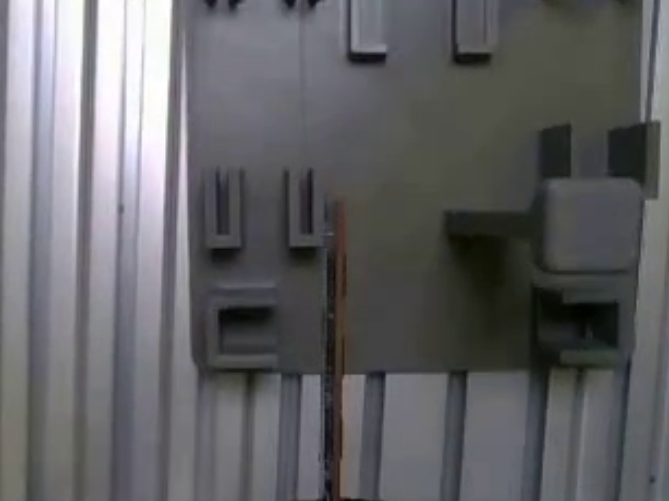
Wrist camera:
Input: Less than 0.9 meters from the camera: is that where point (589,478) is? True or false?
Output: true
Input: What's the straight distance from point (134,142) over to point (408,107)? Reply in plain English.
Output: My estimate is 0.125 meters.
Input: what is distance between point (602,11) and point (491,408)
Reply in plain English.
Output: Roughly 0.189 meters in a straight line.
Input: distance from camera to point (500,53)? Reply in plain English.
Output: Around 0.399 meters.
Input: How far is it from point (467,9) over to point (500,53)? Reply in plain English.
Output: Somewhere around 0.025 meters.
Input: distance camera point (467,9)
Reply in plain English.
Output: Point (467,9) sits about 0.390 meters away.
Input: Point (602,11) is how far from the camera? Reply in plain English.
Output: The camera is 0.404 meters from point (602,11).
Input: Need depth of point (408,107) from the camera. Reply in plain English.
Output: It's roughly 0.395 meters from the lens.
